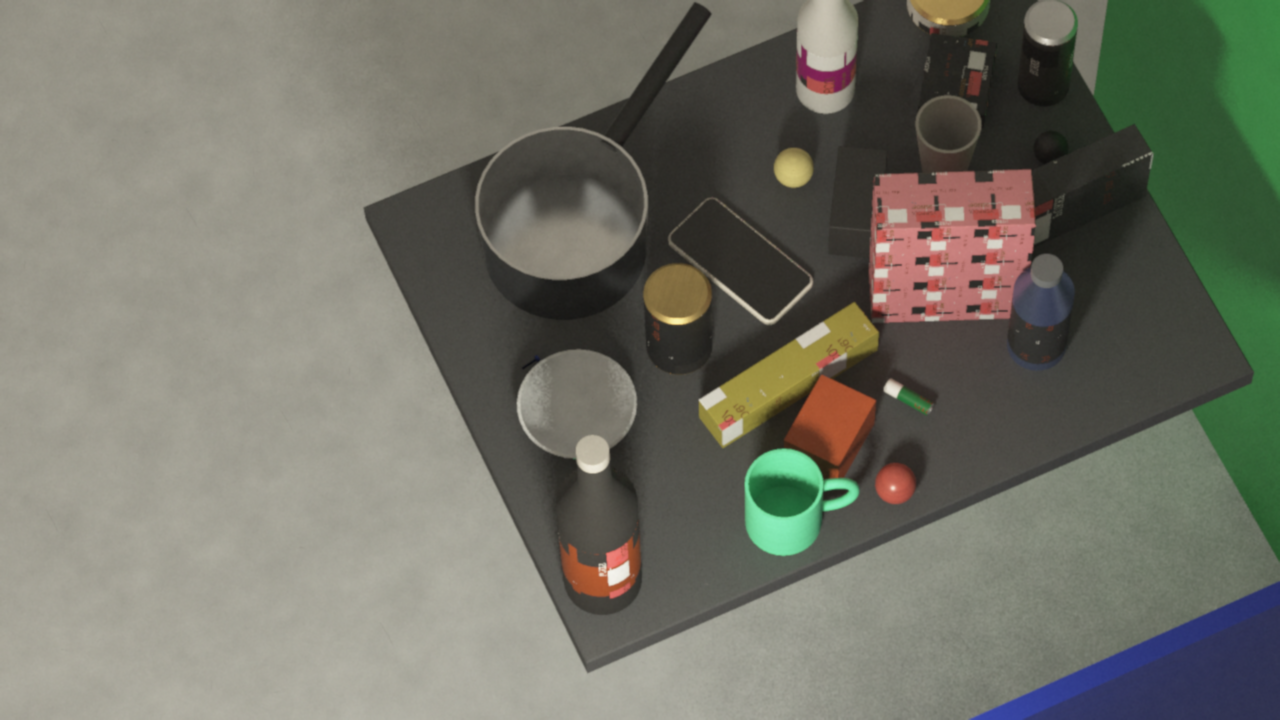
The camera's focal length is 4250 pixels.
In camera coordinates, the pot at <574, 205> has a depth of 4.29 m.
In camera coordinates, the can at <1047, 52> has a depth of 4.22 m.
In camera coordinates, the ball at <793, 167> has a depth of 4.26 m.
In camera coordinates, the mug at <789, 501> has a depth of 4.14 m.
In camera coordinates, pixel <523, 576> has a depth of 4.91 m.
In camera coordinates, pixel <540, 422> has a depth of 4.18 m.
